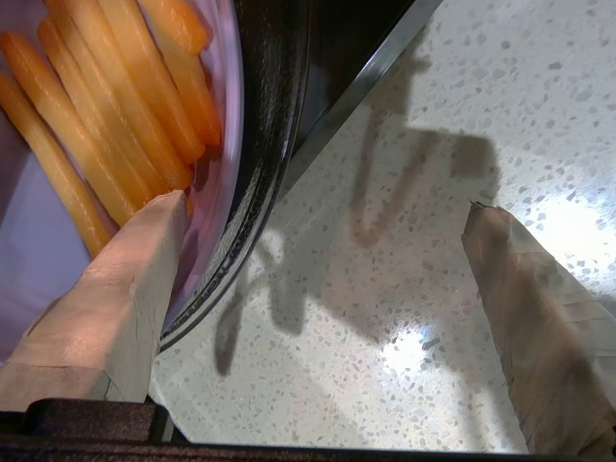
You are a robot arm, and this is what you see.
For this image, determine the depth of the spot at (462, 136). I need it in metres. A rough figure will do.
0.17 meters

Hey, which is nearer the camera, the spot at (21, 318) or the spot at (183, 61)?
the spot at (183, 61)

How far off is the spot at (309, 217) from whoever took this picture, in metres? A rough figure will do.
0.20 meters

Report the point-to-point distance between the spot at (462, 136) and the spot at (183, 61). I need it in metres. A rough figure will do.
0.11 meters

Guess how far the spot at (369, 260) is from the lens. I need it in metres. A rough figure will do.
0.19 meters

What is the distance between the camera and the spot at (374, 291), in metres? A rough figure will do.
0.20 meters

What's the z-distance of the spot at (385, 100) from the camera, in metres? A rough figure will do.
0.17 meters

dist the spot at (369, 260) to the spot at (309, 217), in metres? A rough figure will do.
0.03 meters

